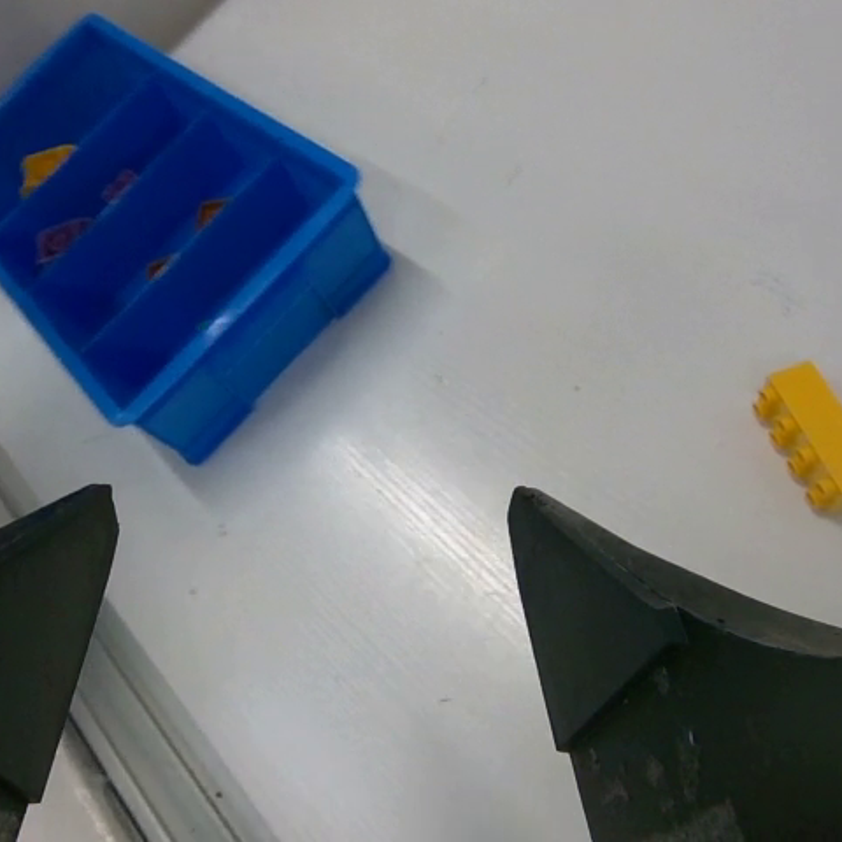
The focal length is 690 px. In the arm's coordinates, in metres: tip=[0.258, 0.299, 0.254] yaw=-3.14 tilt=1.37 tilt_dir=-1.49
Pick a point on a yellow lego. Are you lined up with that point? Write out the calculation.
Yellow lego: at (834, 460)
Going straight down, the gripper lands at: (491, 658)
Gap right in the image ≈ 0.160 m
Gap up in the image ≈ 0.070 m
Image right, in the arm's axes = (cos(yaw), sin(yaw)) = (cos(-3.14), sin(-3.14)) = (-1.000, -0.002)
Image up, in the arm's axes = (-sin(yaw), cos(yaw)) = (0.002, -1.000)
Move = gap right × image right + gap up × image up = 0.160 × (-1.000, -0.002) + 0.070 × (0.002, -1.000) = (-0.160, -0.070) m
Target = tip + move = (0.258, 0.299) + (-0.160, -0.070) = (0.098, 0.229) m
Distance to move = √((-0.160)² + (-0.070)²) = 0.175 m
Lined up (within 0.02 m)? 0.175 ≥ 0.02, so no
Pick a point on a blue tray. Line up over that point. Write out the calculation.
Blue tray: at (193, 244)
Going straight down, the gripper lands at: (491, 658)
Gap right in the image ≈ -0.155 m
Gap up in the image ≈ 0.250 m
Image right, in the arm's axes = (cos(yaw), sin(yaw)) = (cos(-3.14), sin(-3.14)) = (-1.000, -0.002)
Image up, in the arm's axes = (-sin(yaw), cos(yaw)) = (0.002, -1.000)
Move = gap right × image right + gap up × image up = -0.155 × (-1.000, -0.002) + 0.250 × (0.002, -1.000) = (0.155, -0.250) m
Target = tip + move = (0.258, 0.299) + (0.155, -0.250) = (0.413, 0.049) m
Distance to move = √(0.155² + (-0.250)²) = 0.294 m
Lined up before the move (within 0.02 m)? 0.294 ≥ 0.02, so no
